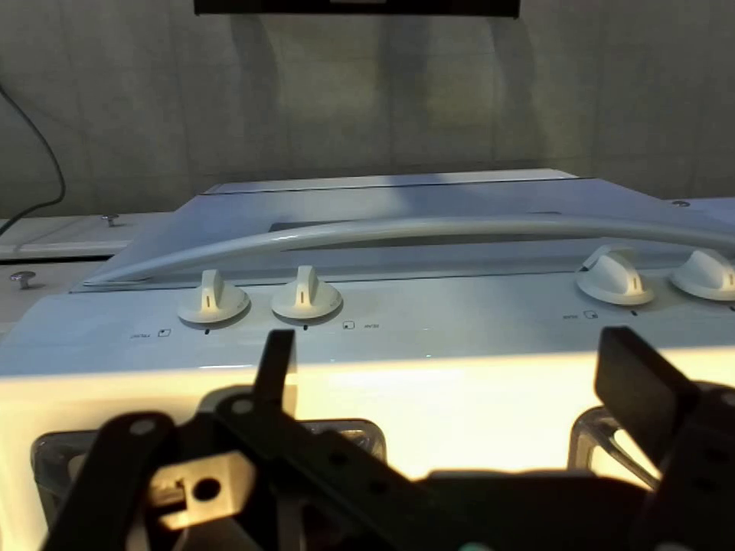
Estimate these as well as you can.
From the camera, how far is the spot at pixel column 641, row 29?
108.7 centimetres
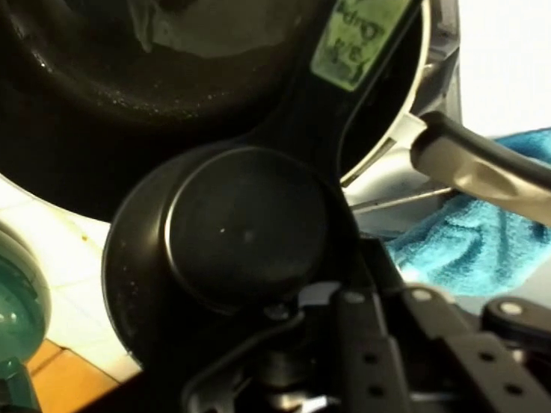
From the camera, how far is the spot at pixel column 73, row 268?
47.4 centimetres
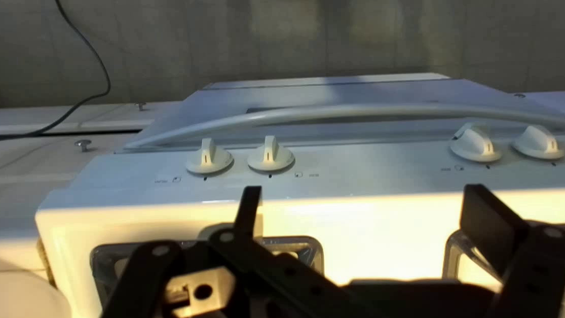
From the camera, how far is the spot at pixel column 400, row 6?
104.9 centimetres
